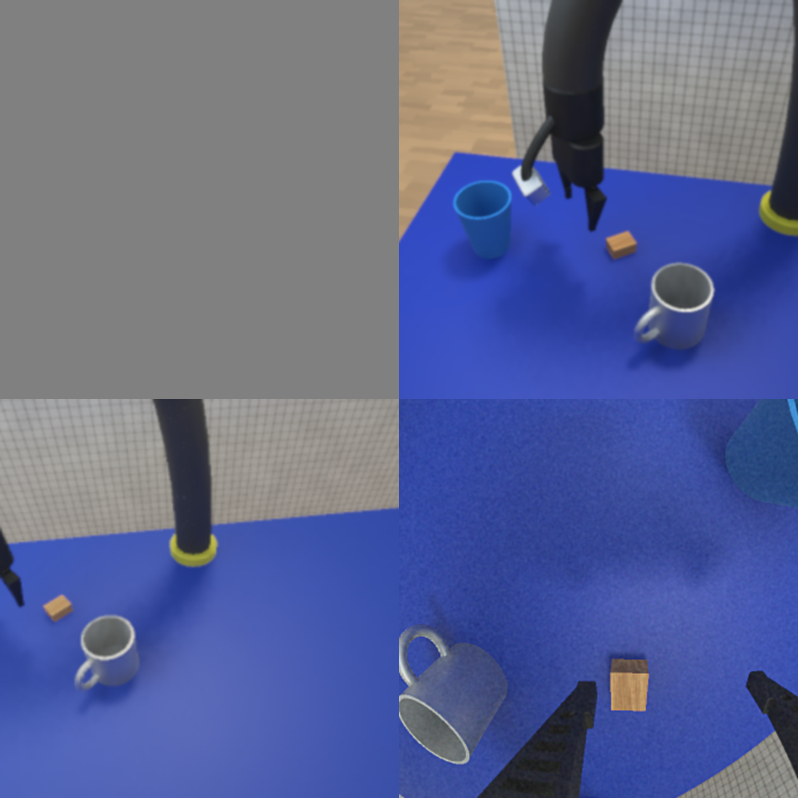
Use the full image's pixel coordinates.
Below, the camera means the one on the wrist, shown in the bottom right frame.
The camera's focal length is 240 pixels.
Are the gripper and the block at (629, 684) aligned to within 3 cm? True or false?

false

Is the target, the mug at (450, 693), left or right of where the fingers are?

Left, judging by the image.

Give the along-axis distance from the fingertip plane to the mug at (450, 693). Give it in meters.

I'd say 0.025 m.

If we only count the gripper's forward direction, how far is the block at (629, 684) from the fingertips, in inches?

That'd be 2.4 in.

